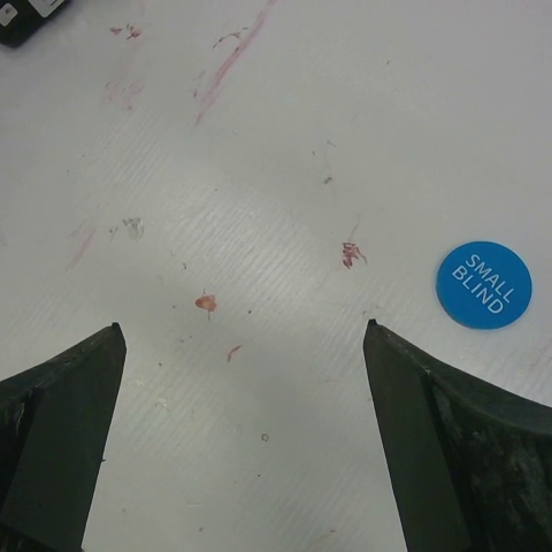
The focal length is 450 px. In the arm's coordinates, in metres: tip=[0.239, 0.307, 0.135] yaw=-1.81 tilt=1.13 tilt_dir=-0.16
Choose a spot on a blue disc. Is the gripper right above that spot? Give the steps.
Blue disc: pixel (484, 282)
Spot straight below the gripper: (284, 362)
Gap right in the image ≈ 0.114 m
Gap up in the image ≈ 0.041 m
Image right, in the arm's axes = (cos(yaw), sin(yaw)) = (cos(-1.81), sin(-1.81)) = (-0.237, -0.972)
Image up, in the arm's axes = (-sin(yaw), cos(yaw)) = (0.972, -0.237)
Move = gap right × image right + gap up × image up = 0.114 × (-0.237, -0.972) + 0.041 × (0.972, -0.237) = (0.013, -0.121) m
New position = tip + move = (0.239, 0.307) + (0.013, -0.121) = (0.252, 0.186) m
Length of the move = √(0.013² + (-0.121)²) = 0.122 m
Lined up (within 0.02 m)? 0.122 ≥ 0.02, so no
